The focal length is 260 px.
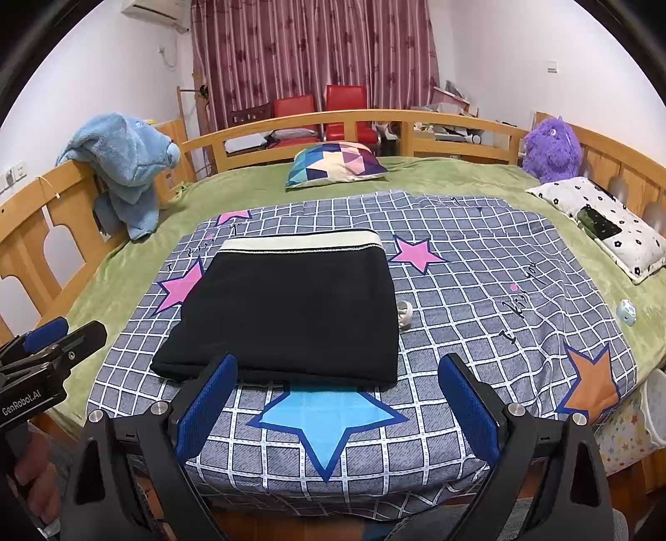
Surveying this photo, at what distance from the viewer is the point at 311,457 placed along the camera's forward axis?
22.2cm

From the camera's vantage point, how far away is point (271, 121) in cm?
99.1

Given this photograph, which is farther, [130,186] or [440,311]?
[130,186]

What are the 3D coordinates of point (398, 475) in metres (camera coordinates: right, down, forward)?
(0.062, 0.195, 0.204)

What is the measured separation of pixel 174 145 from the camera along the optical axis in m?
0.69

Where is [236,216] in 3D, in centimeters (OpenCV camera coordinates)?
(-30.0, -20.0, 70.6)

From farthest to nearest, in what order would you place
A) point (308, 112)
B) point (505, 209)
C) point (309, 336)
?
point (308, 112) → point (505, 209) → point (309, 336)

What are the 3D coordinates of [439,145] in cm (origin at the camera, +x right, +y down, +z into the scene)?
(51.2, -69.6, 109.4)

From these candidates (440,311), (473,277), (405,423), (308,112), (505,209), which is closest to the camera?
(405,423)

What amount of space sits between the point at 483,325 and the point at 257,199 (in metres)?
0.78

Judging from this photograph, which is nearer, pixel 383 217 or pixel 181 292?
pixel 181 292

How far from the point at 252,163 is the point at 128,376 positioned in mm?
1124

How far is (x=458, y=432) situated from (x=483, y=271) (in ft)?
1.05

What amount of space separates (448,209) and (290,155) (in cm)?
83.3

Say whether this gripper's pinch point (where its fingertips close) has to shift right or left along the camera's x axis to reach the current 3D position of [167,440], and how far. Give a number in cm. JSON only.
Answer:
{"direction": "left", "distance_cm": 5.1}

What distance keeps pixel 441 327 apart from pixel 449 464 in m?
0.20

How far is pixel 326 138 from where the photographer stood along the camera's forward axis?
1.71m

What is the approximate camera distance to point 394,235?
545 mm

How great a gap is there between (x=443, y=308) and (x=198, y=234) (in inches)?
24.36

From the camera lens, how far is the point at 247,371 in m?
0.28

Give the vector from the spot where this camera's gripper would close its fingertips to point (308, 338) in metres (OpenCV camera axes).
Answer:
(-0.037, 0.029, 0.176)

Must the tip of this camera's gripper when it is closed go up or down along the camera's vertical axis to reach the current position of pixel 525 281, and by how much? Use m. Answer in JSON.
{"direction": "up", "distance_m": 0.041}

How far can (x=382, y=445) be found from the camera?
226mm

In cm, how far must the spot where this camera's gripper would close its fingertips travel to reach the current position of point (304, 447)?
17.3

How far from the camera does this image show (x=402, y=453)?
0.714 ft

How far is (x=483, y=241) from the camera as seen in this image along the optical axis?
20.59 inches

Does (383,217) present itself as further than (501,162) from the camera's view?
No
